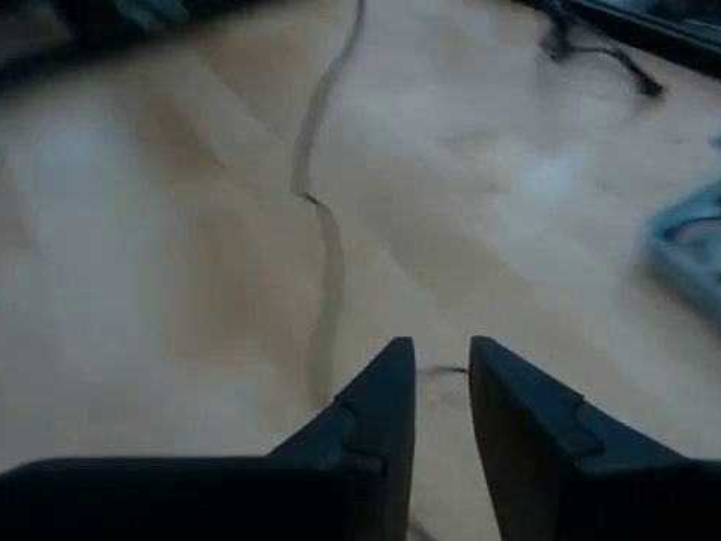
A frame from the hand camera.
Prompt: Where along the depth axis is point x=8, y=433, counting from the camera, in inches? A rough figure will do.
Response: ~9 in

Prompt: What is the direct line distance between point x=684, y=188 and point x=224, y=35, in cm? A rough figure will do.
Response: ~45 cm

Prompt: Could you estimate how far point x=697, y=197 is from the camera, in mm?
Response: ~245 mm

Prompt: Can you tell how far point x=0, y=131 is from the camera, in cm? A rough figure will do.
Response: ~43 cm

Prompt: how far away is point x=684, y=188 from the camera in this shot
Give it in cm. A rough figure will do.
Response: ~28 cm

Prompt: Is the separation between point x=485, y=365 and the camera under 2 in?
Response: no

